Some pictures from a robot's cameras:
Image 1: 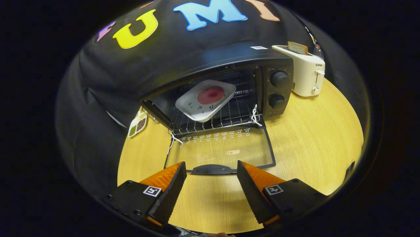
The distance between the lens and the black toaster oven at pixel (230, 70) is 14.9 centimeters.
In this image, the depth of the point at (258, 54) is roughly 13.9 centimeters.
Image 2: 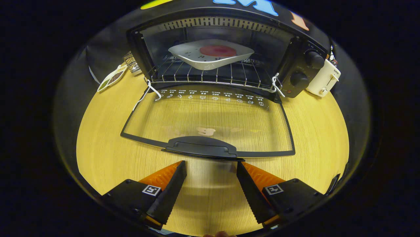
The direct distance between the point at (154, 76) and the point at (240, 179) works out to 24.8 centimeters.
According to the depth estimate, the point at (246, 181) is 9.5 centimeters from the camera.
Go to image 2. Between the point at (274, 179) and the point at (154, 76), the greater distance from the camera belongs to the point at (154, 76).
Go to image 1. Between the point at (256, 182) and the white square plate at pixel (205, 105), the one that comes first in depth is the point at (256, 182).
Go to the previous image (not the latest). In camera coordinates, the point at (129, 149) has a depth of 36.3 centimeters.
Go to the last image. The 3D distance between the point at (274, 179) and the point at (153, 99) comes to 24.9 centimeters.
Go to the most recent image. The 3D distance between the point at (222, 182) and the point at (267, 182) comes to 7.2 centimeters.
